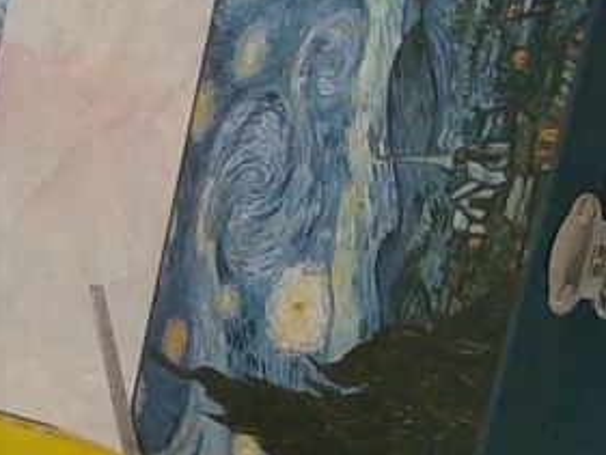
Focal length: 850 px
Quick sanity check: the spot at pixel 469,255 more than 10 inches out from the camera?
Nope

Quick sanity check: the spot at pixel 266,31 more than 7.3 inches out from the camera?
Yep

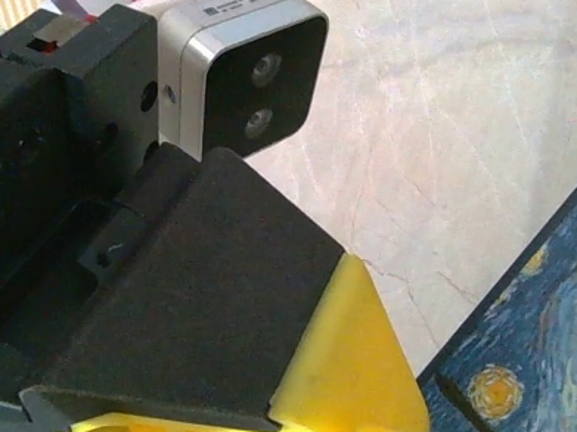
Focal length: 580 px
Quick sanity check: the spot at pixel 558,283 more than 10 inches out from the camera?
Nope

Quick sanity check: the spot at pixel 331,183 more than 20 inches out from the camera?
Nope

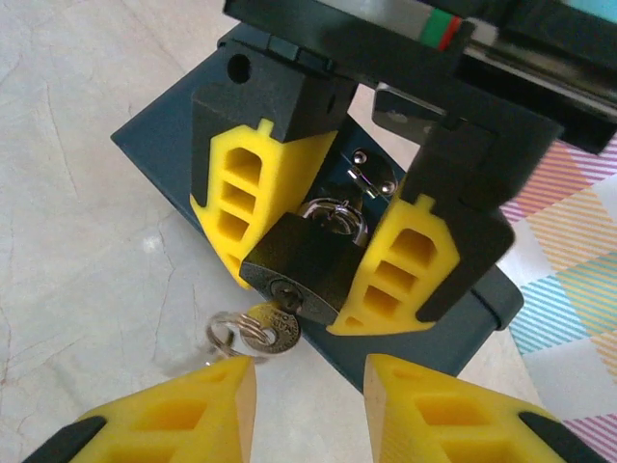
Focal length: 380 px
Quick sanity check: the shiny clasp at 371,176 more than 3 inches out from the camera?
Yep

Quick sanity check: the small dark-bodied padlock at 307,263 more than 2.6 inches out from the camera?
Yep

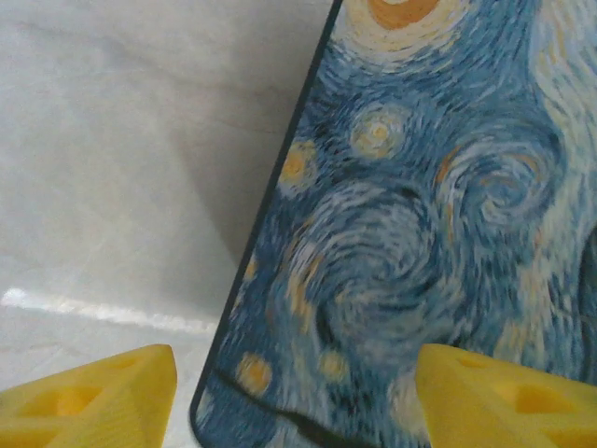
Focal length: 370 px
Quick sanity check: the spot at pixel 354,123 more than 2 inches out from the camera?
Yep

Quick sanity check: the bench at 112,140 more than 11 inches out from the camera?
Nope

